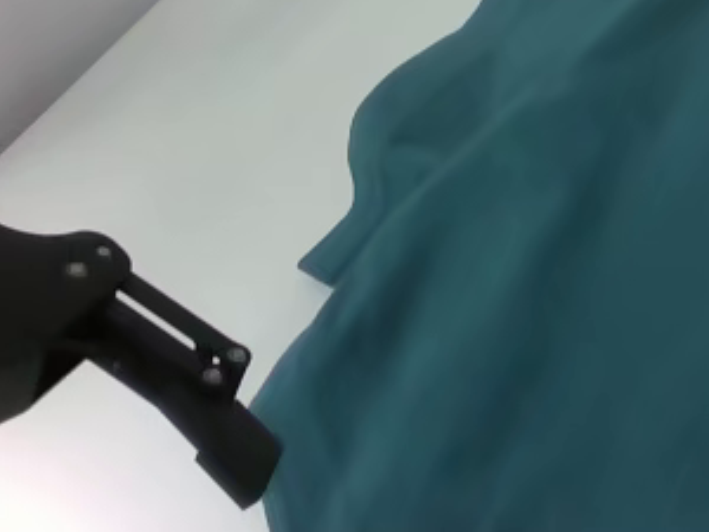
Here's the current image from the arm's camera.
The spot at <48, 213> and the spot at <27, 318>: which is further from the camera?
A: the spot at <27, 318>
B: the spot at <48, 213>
B: the spot at <48, 213>
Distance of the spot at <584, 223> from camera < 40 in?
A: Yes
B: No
A: Yes
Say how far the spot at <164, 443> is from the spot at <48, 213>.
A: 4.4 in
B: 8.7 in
B: 8.7 in
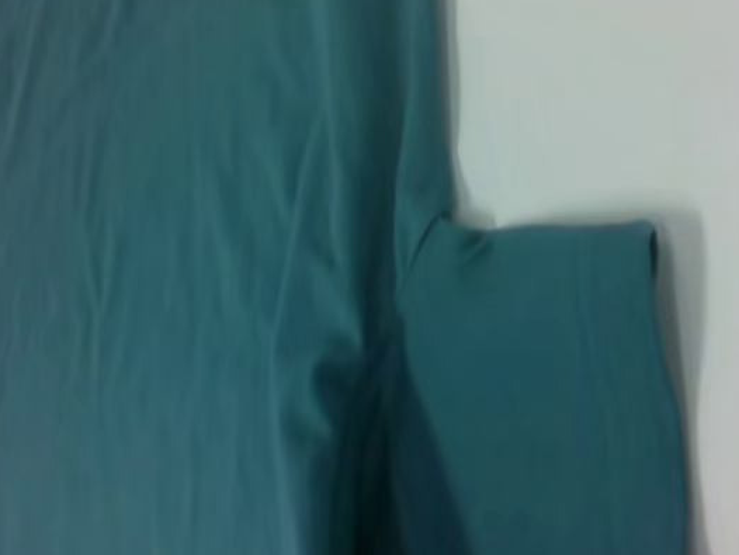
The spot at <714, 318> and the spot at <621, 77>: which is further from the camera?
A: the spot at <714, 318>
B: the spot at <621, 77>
B: the spot at <621, 77>
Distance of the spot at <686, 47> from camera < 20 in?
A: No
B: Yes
B: Yes
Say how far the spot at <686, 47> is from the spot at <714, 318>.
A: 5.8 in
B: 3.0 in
B: 3.0 in
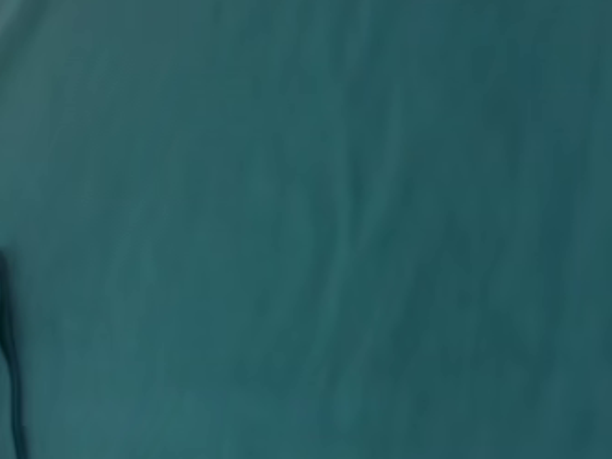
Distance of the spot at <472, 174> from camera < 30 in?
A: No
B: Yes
B: Yes
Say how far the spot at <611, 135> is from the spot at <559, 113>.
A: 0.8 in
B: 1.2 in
A: 0.8 in
